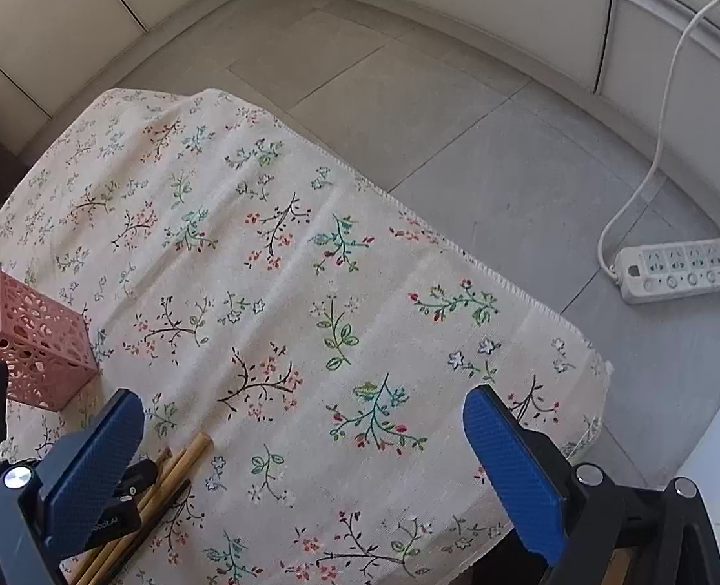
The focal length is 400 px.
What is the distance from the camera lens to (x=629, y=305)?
0.44 metres

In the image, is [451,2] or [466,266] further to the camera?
[451,2]

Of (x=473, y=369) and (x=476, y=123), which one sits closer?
(x=473, y=369)

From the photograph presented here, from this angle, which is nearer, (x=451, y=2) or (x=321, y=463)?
(x=321, y=463)

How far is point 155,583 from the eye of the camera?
193 mm

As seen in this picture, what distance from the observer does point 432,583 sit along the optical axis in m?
0.17

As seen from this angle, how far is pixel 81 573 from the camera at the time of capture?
199 mm

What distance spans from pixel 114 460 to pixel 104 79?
4.278ft

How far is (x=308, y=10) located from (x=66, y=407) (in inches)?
40.87

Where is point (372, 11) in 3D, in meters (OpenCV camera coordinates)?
(0.053, -0.668, 0.784)

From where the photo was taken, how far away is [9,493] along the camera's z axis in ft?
0.16

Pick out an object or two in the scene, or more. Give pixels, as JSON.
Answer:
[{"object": "white power strip", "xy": [677, 268]}]

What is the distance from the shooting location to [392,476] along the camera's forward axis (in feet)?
0.65

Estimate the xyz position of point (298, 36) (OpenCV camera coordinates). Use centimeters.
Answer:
(-12.8, -61.5, 80.6)

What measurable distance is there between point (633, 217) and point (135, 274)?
625 mm

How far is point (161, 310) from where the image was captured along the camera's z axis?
0.894ft

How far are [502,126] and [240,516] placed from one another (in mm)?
630

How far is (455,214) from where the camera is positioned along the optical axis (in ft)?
1.79
